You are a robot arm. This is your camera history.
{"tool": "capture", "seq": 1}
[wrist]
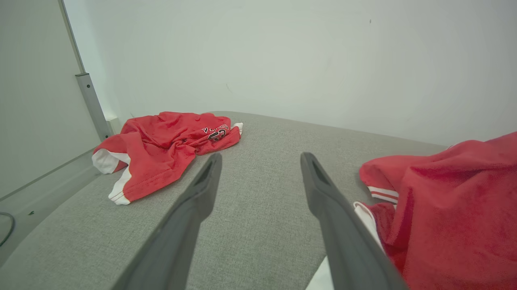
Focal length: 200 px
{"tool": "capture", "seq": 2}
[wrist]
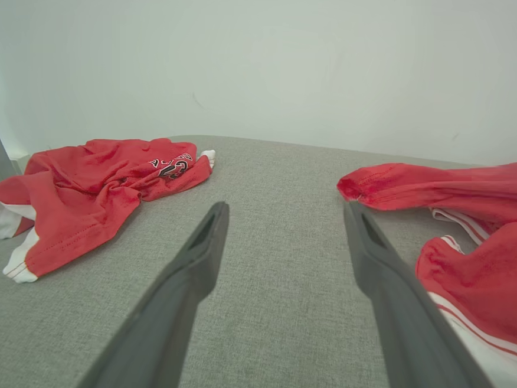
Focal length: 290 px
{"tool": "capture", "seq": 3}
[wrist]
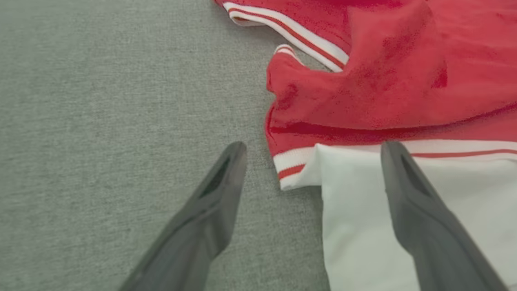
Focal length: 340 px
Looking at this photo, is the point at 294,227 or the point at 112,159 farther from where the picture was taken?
the point at 112,159

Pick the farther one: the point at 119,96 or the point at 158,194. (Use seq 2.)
the point at 119,96

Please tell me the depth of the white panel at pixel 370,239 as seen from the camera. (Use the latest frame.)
14.1 centimeters

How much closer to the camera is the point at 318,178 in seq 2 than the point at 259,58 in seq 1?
23.9 centimeters

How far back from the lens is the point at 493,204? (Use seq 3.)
15.3 centimeters

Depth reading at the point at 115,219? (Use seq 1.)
23.1 centimeters

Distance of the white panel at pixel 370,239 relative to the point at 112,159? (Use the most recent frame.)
12.9 centimeters

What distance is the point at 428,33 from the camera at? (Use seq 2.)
50.9 centimeters

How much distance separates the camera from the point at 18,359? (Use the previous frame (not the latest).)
19.7 centimeters

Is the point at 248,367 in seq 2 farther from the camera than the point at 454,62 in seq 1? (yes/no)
no

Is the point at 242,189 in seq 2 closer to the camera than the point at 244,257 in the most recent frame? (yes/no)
no

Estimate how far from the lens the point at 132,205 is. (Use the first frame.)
24.6 centimeters

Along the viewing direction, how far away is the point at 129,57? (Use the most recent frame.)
22.4 centimeters

